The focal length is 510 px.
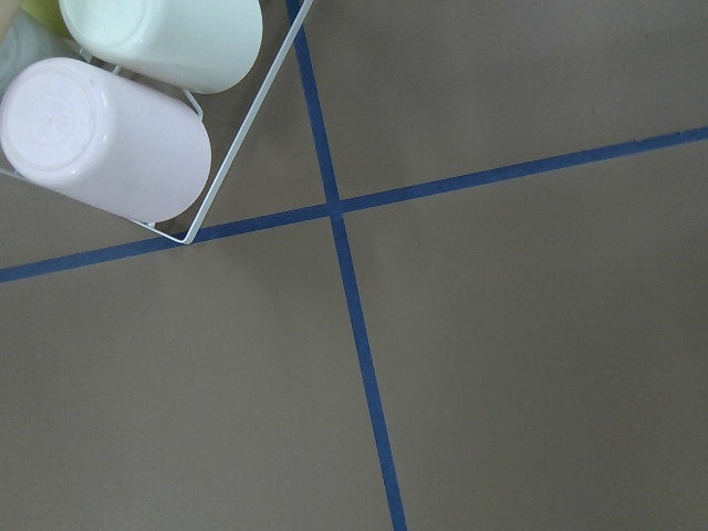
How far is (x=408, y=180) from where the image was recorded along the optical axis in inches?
15.14

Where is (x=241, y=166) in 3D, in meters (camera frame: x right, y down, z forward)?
(-0.084, -0.076, 0.384)

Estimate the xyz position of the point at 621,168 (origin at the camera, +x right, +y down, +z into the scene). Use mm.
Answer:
(200, -75, 385)

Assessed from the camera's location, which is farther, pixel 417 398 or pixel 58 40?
pixel 417 398

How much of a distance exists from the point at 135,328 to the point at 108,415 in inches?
2.64

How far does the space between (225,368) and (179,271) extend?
0.080m

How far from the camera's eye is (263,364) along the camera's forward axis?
380 millimetres

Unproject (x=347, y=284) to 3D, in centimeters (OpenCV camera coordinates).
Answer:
(-0.5, 1.2, 38.3)

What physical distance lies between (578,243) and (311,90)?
23.0 cm

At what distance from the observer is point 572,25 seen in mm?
388

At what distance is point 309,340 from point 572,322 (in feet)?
0.642

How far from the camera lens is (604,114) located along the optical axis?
0.387 metres

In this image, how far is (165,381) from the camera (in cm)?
37.9

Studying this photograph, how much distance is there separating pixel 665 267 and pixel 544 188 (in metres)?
0.107

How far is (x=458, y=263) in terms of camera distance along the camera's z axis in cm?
38.3

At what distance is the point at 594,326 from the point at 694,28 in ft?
0.789

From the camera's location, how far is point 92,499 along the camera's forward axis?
377mm

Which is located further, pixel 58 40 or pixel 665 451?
pixel 665 451

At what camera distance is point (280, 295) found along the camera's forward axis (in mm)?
382

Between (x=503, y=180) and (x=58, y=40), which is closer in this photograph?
(x=58, y=40)

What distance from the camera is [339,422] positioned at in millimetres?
379
